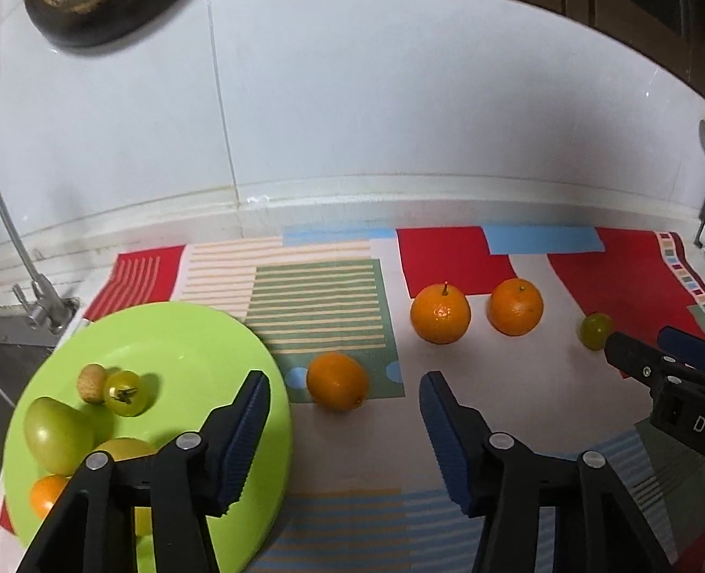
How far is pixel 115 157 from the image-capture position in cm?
25.4

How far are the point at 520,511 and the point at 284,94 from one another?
0.299 m

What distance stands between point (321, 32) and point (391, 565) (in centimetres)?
35.1

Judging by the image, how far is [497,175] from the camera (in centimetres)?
30.2

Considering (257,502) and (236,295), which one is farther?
(236,295)

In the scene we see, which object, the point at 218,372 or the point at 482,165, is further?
the point at 482,165

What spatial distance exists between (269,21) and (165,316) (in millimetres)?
249

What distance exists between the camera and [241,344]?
19.7cm

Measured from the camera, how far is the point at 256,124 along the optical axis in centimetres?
25.8

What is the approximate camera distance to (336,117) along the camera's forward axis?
261mm

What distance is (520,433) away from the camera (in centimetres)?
16.3

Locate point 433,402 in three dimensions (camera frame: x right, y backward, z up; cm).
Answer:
(2.7, -10.2, -3.8)

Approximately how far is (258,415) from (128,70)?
0.312m

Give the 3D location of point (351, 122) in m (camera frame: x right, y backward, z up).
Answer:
(-0.001, -0.265, 0.144)

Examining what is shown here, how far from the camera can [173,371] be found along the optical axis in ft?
0.638

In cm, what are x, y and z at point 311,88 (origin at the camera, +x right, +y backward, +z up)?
(-3.4, -24.2, 16.7)

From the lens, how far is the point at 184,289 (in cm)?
26.7

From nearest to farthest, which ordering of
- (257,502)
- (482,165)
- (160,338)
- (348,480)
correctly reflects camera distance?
1. (257,502)
2. (348,480)
3. (160,338)
4. (482,165)

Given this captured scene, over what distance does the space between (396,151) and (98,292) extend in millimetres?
336

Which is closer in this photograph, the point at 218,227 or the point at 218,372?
the point at 218,372

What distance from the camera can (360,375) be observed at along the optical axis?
0.575 feet

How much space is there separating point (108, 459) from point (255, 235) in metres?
0.268

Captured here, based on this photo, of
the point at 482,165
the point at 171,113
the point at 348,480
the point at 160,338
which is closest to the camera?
the point at 348,480
